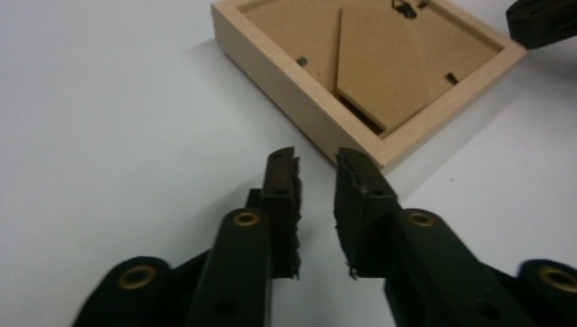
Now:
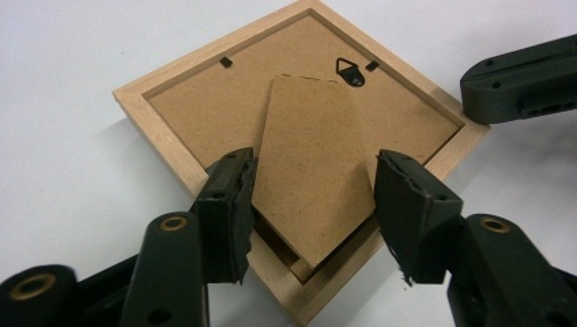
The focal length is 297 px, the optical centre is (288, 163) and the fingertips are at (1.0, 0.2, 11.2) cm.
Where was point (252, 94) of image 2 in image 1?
[324, 17]
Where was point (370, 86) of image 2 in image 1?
[421, 19]
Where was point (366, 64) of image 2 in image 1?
[417, 4]
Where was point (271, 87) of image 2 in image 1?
[341, 14]
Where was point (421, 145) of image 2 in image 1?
[466, 62]
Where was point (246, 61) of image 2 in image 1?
out of view
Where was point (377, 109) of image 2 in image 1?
[428, 36]
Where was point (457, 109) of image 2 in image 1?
[497, 36]
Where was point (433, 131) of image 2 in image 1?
[476, 53]
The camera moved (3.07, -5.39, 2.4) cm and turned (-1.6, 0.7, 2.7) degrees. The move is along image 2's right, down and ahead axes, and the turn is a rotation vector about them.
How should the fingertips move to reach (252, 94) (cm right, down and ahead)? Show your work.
Same point in image 1: (324, 17)
Lens distortion: small
Without the rotation = (324, 17) rotated by (1.6, -0.7, -2.7) degrees = (314, 5)
Disparity in y = 5 - 94 = -89 px
Pixels from centre = 5 - 163 = -158 px
Depth = (focal length * move down - pixels from centre * move ahead) / disparity = (297 * (-5.39) - (-158) * 2.4) / (-89) = (-1600.83 - (-379.2)) / (-89) = -1221.63 / (-89) = 13.7 cm
Right of the camera = (x - centre x) * depth / focal length = (252 - 288) * 13.7 / 297 = -1.7 cm
Down from the camera = (y - centre y) * depth / focal length = (94 - 163) * 13.7 / 297 = -3.2 cm
From the fingertips = (right, down, depth) - fingertips = (-1.7, -3.2, 13.7) - (1.0, 0.2, 11.2) = (-2.7, -3.4, 2.5) cm
Is that point where the fingertips would close? no
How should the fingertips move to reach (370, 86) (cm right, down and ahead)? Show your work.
Same point in image 1: (421, 19)
Lens distortion: small
Without the rotation = (421, 19) rotated by (1.6, -0.7, -2.7) degrees = (411, 3)
Disparity in y = 3 - 86 = -83 px
Pixels from centre = 3 - 163 = -160 px
Depth = (focal length * move down - pixels from centre * move ahead) / disparity = (297 * (-5.39) - (-160) * 2.4) / (-83) = (-1600.83 - (-384)) / (-83) = -1216.83 / (-83) = 14.7 cm
Right of the camera = (x - centre x) * depth / focal length = (370 - 288) * 14.7 / 297 = 4.1 cm
Down from the camera = (y - centre y) * depth / focal length = (86 - 163) * 14.7 / 297 = -3.8 cm
From the fingertips = (right, down, depth) - fingertips = (4.1, -3.8, 14.7) - (1.0, 0.2, 11.2) = (3.1, -4.0, 3.5) cm
Is that point where the fingertips would close? no
